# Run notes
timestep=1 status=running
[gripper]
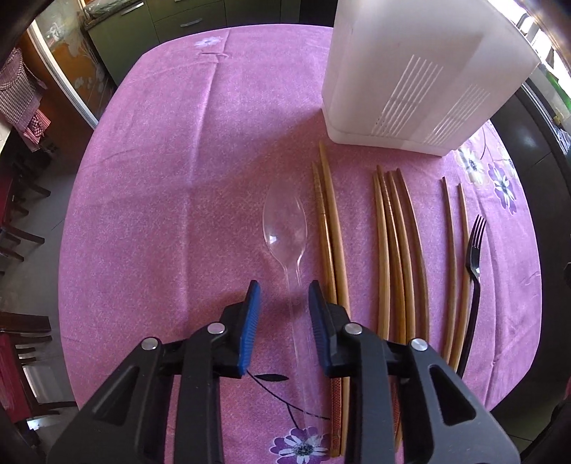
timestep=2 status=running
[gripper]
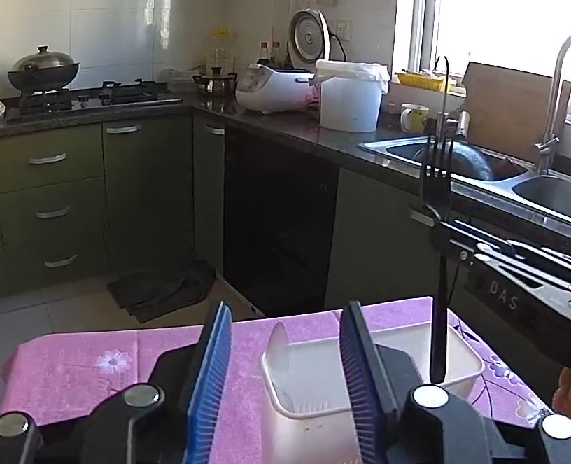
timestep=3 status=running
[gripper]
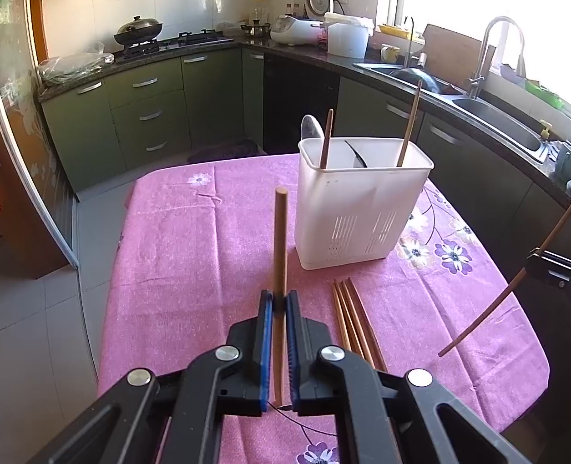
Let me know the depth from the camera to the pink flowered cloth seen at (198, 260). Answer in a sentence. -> The camera is separated from the pink flowered cloth seen at (198, 260) by 36.3cm.
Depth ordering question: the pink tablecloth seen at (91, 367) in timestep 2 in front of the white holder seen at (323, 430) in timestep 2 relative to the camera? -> no
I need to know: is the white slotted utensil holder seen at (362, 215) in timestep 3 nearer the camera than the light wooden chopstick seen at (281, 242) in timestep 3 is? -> no
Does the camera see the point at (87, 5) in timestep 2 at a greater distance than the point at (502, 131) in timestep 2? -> yes
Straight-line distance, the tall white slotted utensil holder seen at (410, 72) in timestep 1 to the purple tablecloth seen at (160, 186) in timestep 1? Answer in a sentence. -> As the crow flies, the tall white slotted utensil holder seen at (410, 72) in timestep 1 to the purple tablecloth seen at (160, 186) in timestep 1 is 18.7cm.
